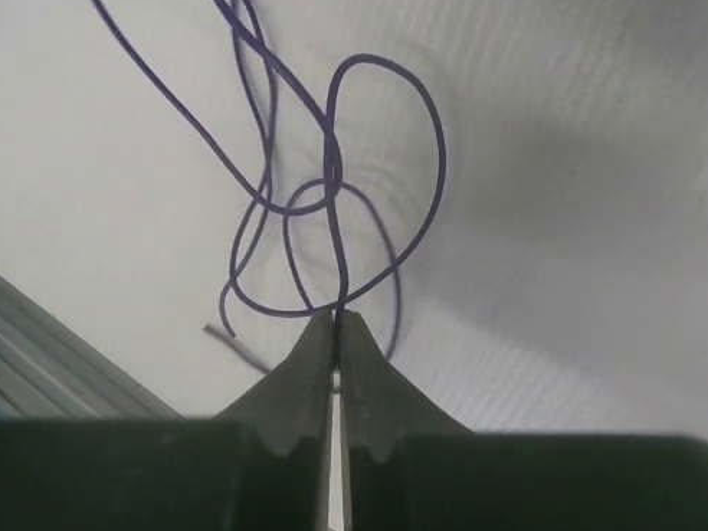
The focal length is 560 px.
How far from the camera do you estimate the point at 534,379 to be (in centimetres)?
16.6

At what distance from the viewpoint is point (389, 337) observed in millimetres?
185

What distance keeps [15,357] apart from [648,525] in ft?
1.13

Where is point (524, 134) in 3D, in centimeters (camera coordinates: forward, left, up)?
(14.7, -4.4, 3.4)

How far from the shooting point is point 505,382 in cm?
17.1

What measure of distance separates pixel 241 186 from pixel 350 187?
0.04 m

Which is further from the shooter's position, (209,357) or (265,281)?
(209,357)

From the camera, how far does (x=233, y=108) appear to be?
187mm

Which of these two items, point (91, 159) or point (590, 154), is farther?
point (91, 159)

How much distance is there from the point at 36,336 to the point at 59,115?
4.92 inches

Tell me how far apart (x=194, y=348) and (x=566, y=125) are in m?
0.17

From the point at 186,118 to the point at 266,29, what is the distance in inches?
1.81

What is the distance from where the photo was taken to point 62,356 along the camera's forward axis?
11.17 inches

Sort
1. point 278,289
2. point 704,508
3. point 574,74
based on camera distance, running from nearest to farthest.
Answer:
1. point 704,508
2. point 574,74
3. point 278,289

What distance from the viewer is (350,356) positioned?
110 millimetres

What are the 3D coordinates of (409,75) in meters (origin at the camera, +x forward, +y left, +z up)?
(0.157, -0.015, 0.053)

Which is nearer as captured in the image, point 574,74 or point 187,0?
point 574,74

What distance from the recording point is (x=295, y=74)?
0.17 meters

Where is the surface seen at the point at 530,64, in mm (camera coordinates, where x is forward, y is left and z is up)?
(142, -44, 51)

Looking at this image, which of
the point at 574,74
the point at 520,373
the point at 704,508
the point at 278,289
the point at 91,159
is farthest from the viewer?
the point at 91,159

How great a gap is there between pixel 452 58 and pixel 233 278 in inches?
4.37

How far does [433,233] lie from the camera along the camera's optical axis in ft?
0.55

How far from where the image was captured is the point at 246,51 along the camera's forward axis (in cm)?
17.9
